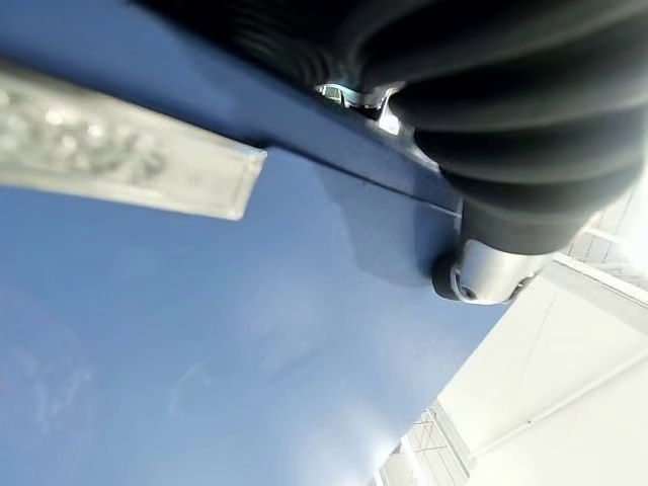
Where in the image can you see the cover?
(204, 354)

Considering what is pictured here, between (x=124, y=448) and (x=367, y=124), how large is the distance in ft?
0.353

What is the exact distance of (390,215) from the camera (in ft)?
0.294

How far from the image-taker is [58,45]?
0.139 feet

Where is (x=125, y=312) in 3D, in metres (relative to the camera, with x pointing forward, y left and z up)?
(0.066, 0.043, -0.011)

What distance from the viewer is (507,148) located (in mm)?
57

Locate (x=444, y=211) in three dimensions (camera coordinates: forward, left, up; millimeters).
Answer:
(102, -36, 16)

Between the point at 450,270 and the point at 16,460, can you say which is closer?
the point at 16,460

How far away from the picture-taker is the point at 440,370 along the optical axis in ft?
0.526

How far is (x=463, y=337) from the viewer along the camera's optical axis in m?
0.153

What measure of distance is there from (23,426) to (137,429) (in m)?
0.025

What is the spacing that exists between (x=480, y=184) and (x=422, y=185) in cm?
2.5

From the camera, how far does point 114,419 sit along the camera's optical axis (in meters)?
0.080

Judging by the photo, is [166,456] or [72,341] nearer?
[72,341]

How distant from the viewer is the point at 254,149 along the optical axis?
0.062 m

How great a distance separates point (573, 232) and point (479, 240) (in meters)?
0.020

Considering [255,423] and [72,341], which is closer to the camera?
[72,341]

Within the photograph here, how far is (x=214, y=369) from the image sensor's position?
8.7 cm
